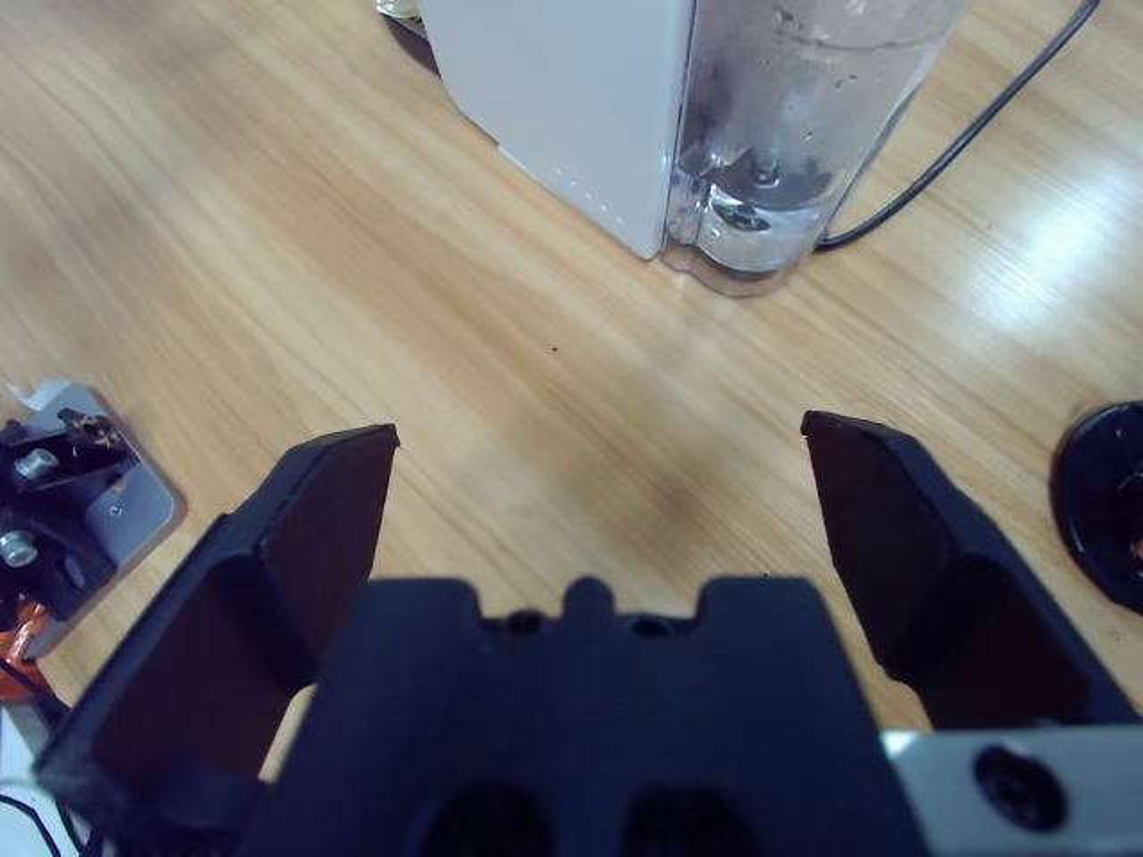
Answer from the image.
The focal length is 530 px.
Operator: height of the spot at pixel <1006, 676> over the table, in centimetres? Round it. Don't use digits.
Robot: Nineteen centimetres.
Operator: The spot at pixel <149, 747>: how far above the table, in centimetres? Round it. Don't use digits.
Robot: Twenty-one centimetres.
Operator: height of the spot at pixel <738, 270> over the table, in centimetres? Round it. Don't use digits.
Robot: Two centimetres.
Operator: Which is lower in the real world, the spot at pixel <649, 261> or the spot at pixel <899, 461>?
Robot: The spot at pixel <649, 261>.
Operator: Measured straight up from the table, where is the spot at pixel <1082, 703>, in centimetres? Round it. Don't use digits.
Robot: Twenty centimetres.
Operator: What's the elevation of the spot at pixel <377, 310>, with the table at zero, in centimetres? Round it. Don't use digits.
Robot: Zero centimetres.
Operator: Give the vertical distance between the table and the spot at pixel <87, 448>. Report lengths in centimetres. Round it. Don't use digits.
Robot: Three centimetres.
